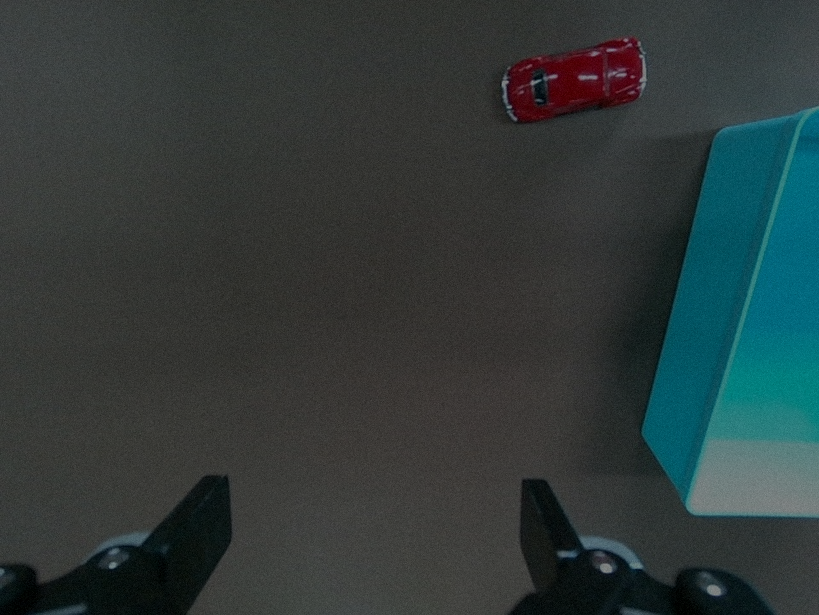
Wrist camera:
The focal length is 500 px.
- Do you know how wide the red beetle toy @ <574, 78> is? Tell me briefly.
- Approximately 4.2 cm.
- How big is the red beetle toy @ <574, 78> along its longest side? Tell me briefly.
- About 11.0 cm, I think.
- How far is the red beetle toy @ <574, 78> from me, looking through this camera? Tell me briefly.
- Around 36.5 cm.
